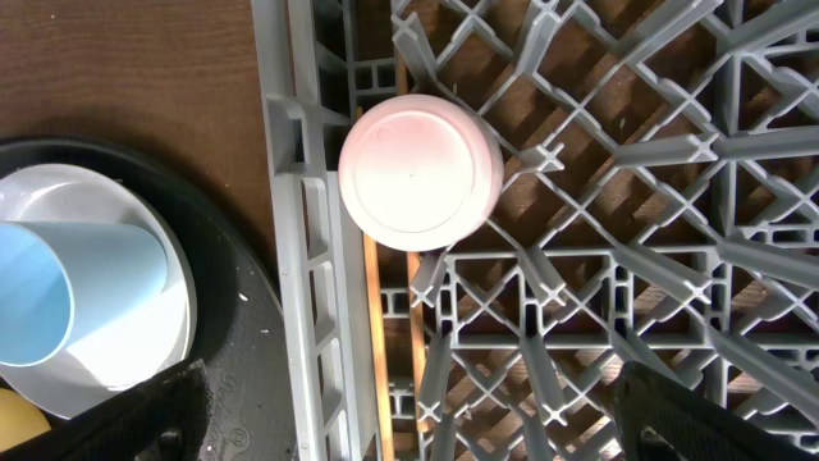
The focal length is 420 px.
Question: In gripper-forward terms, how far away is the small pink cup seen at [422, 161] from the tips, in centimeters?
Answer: around 7.6 centimeters

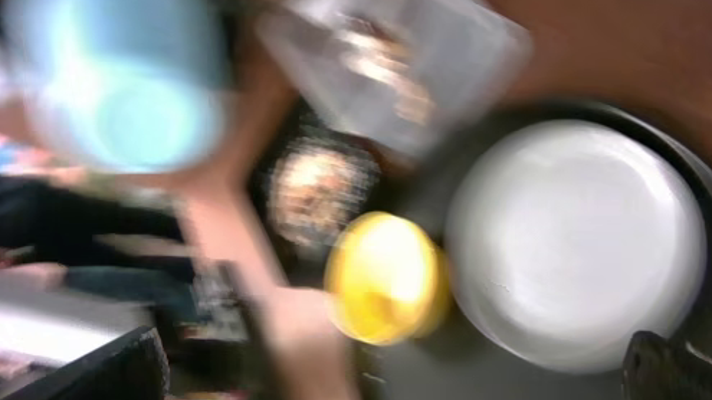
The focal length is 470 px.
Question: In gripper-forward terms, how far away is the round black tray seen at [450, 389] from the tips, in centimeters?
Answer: around 22.5 centimeters

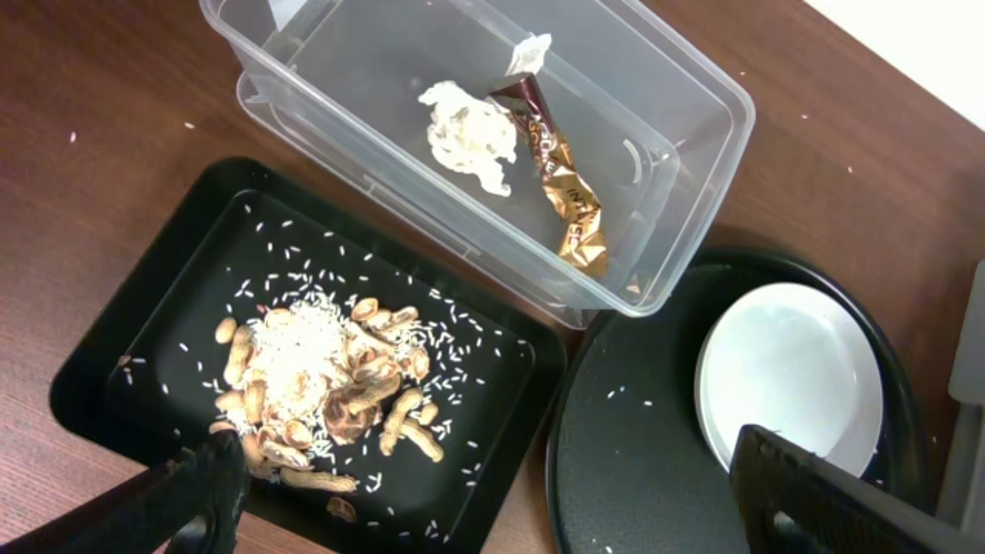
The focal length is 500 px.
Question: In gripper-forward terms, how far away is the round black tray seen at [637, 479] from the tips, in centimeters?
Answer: around 21.5 centimeters

